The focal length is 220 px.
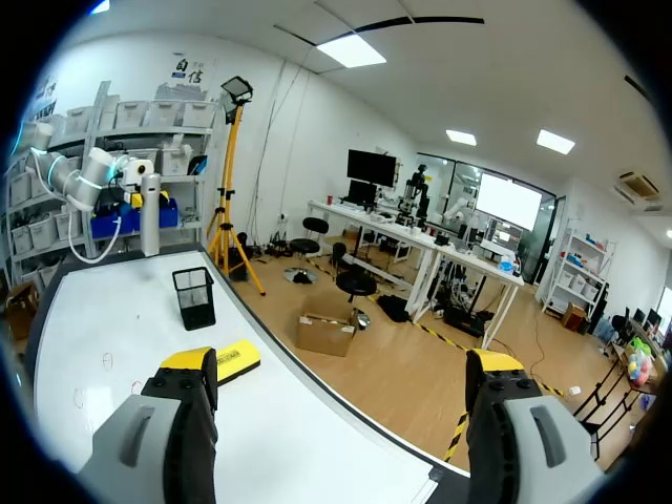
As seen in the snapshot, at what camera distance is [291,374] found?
327 millimetres

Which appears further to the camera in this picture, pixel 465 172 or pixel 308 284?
pixel 465 172

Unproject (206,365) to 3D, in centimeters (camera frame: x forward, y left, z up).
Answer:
(7.2, 5.7, -4.6)

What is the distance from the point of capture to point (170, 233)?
5.520ft

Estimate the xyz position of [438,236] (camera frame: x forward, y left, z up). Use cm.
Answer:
(182.4, -85.4, 18.0)

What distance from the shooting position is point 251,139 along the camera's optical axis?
2.223 metres

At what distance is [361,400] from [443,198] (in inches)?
209.58

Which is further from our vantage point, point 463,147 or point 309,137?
point 463,147

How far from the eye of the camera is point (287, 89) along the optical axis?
7.352 ft

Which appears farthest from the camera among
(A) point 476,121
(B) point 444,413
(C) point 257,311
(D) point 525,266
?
(D) point 525,266

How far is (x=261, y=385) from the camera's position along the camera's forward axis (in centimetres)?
28.9

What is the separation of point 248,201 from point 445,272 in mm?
2606

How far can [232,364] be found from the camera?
11.17 inches

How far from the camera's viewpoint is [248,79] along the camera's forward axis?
181.6cm

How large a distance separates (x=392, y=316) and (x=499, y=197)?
1.464 m

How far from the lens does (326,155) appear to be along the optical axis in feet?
10.382

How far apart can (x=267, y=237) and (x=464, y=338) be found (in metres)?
2.673

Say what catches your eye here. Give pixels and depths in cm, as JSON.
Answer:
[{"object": "eraser", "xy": [236, 360], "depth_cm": 29.5}, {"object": "holder", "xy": [194, 297], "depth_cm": 33.7}]
